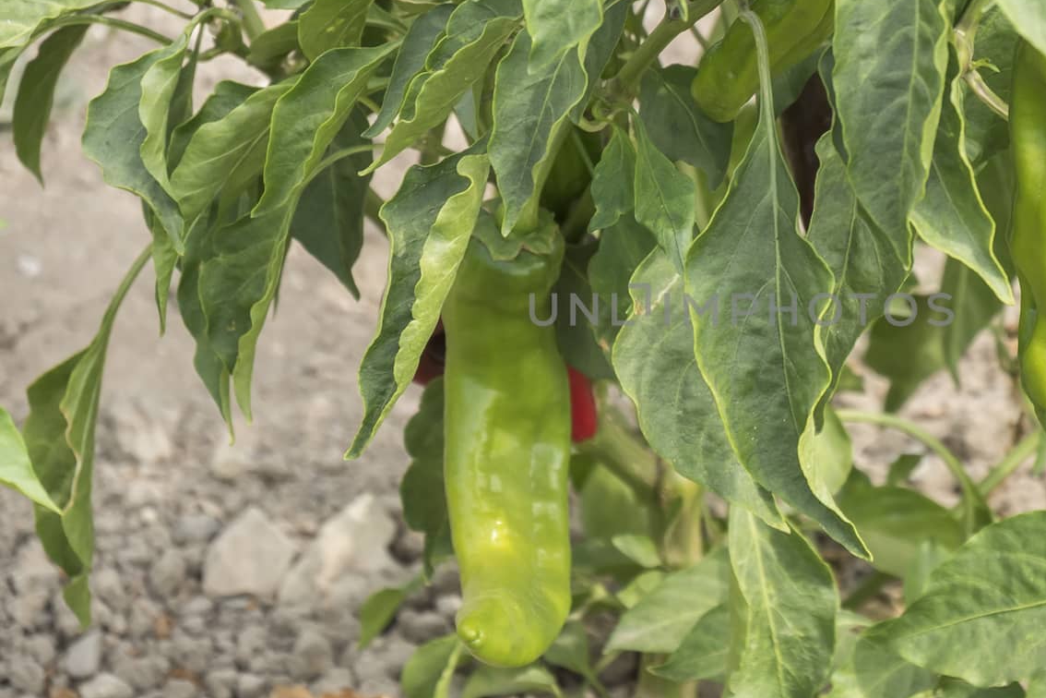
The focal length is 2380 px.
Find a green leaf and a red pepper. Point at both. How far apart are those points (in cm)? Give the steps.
Green leaf: at (764, 339), depth ≈ 60.1 cm
Red pepper: at (575, 386), depth ≈ 78.0 cm
Gap across the image ≈ 6.3 cm
Depth gap = 78.0 - 60.1 = 17.9 cm
Distance = √(gap across the image² + depth gap²) = √(6.3² + 17.9²) = 19.0 cm
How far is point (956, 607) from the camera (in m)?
0.727
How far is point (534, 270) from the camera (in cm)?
71.0
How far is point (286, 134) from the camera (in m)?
0.642
